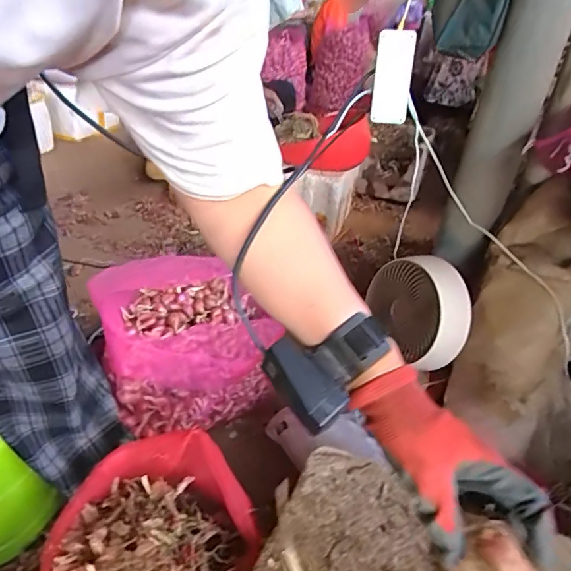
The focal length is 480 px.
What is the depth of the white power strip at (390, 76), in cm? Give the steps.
Edges: (398, 30), (387, 123)
Physical size ≈ 20.6 cm
Apparent size = √((398 - 387)² + (123 - 30)²) = 94 px
Distance = focal length · physical size / apparent size = 480 · 20.6 / 94 = 105.2 cm
